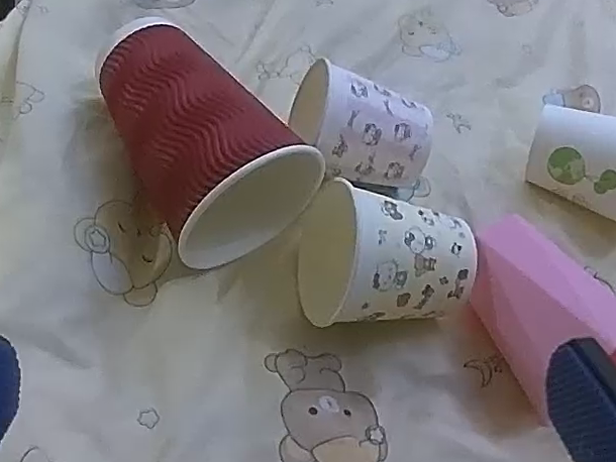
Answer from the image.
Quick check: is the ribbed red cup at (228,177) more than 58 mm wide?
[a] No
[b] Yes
b
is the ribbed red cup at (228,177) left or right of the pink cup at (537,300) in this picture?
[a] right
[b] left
b
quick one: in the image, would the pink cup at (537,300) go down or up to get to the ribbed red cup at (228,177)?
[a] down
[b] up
b
